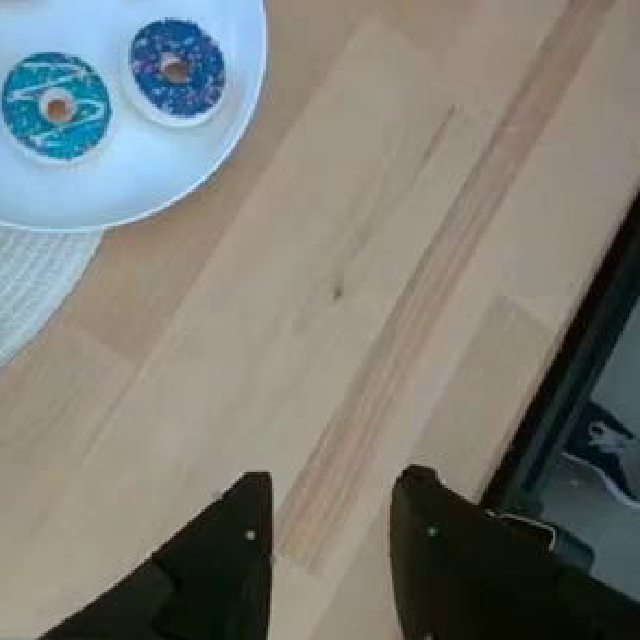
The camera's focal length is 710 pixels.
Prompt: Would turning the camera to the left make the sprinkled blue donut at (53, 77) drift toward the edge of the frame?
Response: no

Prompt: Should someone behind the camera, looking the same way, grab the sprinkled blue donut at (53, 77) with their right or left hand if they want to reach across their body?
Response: right

